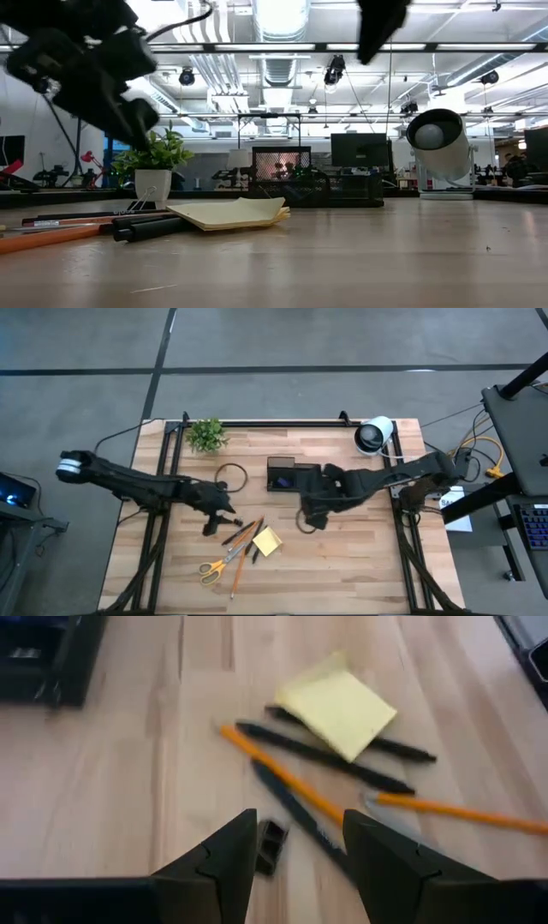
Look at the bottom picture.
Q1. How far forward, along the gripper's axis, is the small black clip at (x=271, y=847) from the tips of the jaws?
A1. 6 centimeters

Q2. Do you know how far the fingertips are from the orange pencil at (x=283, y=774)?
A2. 10 centimeters

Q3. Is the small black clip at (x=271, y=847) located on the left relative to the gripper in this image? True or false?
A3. true

